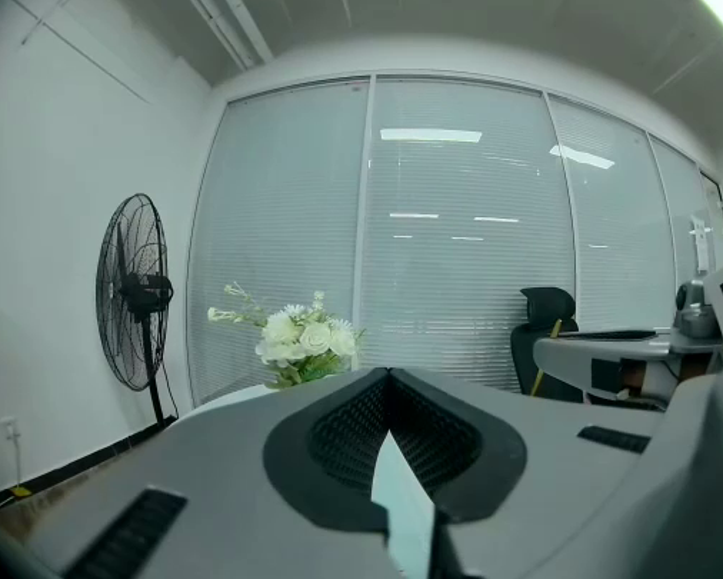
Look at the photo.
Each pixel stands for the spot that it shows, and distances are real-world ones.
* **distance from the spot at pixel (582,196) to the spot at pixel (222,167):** 215.5 centimeters
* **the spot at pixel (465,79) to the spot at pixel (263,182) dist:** 135.0 centimeters
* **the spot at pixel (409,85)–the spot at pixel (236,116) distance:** 117.9 centimeters
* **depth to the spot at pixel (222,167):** 114.1 centimeters
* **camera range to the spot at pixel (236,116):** 112.9 centimeters
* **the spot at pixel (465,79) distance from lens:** 83.1 centimeters
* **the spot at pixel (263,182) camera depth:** 108.0 centimeters
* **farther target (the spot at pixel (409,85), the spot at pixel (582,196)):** the spot at pixel (409,85)
